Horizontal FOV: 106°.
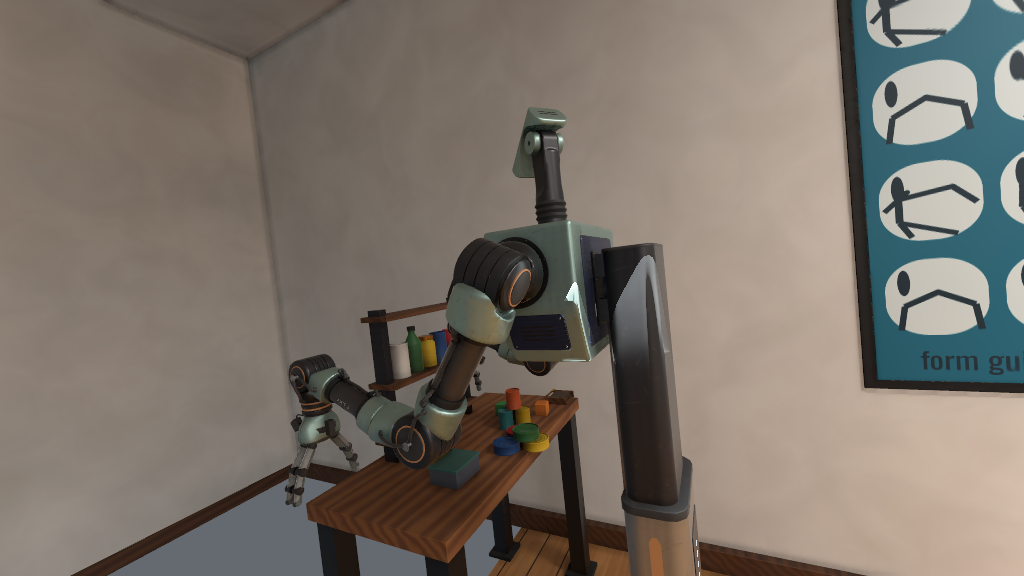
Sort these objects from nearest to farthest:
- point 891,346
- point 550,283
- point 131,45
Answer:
point 550,283
point 891,346
point 131,45

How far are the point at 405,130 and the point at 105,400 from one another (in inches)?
88.53

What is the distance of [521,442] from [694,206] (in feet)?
3.931

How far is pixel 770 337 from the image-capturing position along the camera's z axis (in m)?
1.569

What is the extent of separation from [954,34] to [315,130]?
10.321 ft

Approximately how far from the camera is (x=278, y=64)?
110.19 inches

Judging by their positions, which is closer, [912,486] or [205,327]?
[912,486]

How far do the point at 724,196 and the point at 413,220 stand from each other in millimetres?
1656

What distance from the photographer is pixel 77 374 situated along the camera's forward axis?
2.053 meters

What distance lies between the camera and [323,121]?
2.636 meters

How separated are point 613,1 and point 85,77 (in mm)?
2871

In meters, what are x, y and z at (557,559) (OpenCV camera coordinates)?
(0.220, 1.311, 1.872)

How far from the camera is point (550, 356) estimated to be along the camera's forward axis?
2.305ft

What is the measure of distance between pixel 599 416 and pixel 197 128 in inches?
124.78

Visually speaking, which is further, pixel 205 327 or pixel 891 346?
pixel 205 327

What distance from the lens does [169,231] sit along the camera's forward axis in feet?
8.039

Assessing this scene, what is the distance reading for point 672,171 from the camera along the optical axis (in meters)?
1.683

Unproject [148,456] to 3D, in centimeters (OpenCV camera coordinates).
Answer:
(-213.8, 99.1, 228.0)

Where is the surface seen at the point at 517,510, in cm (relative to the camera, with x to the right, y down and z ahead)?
(3.0, 122.6, 213.6)

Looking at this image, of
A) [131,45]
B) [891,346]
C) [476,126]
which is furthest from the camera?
[131,45]

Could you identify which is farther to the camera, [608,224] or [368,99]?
[368,99]

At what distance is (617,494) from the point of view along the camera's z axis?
1912mm

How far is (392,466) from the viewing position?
1287 millimetres
